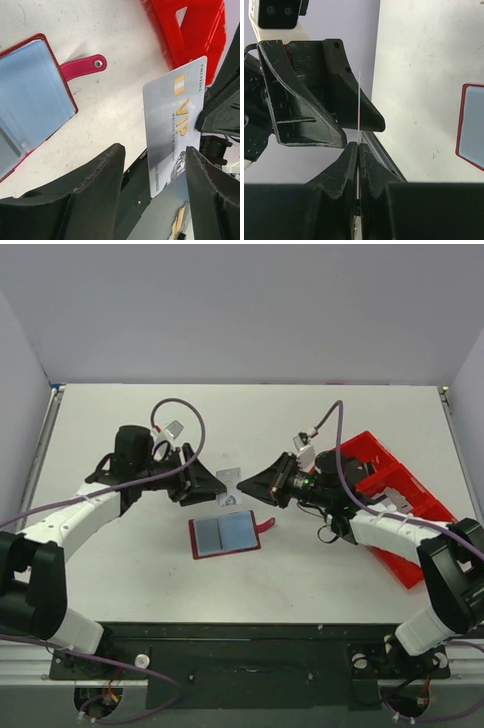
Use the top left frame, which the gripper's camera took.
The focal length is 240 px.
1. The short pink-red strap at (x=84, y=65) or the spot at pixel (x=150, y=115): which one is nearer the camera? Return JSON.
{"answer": "spot at pixel (x=150, y=115)"}
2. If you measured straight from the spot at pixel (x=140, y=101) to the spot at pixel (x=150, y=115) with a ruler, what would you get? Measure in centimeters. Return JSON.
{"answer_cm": 33.3}
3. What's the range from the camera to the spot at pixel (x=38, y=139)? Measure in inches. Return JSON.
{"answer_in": 10.9}
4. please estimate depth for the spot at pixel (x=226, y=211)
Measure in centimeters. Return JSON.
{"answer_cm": 4.5}
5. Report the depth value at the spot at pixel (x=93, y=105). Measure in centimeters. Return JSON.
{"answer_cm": 34.9}
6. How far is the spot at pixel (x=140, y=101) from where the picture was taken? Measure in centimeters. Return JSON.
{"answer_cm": 45.4}
